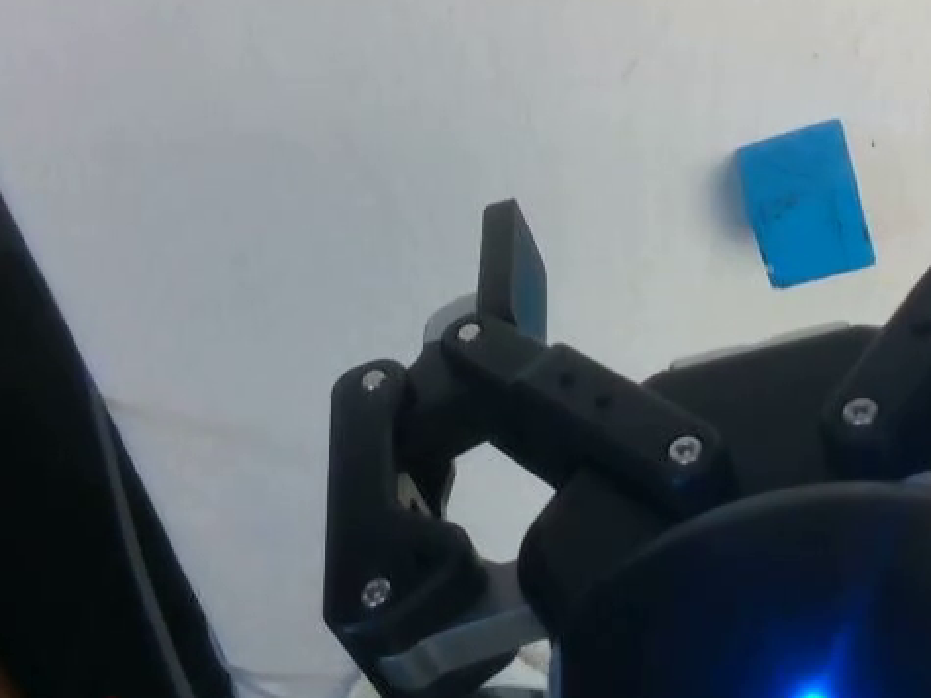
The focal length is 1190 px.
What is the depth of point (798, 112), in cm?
54.8
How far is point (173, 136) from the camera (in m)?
0.55
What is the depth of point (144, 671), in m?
1.22
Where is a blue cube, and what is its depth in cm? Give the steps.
Pixel: (804, 202)
Edge pixels: (784, 134), (823, 278)
Apparent span = sqrt((823 - 784)**2 + (278 - 134)**2) = 149 px
True span ~ 6.9 cm
Distance = focal length * true span / apparent span = 1190 * 6.9 / 149 = 55.1 cm
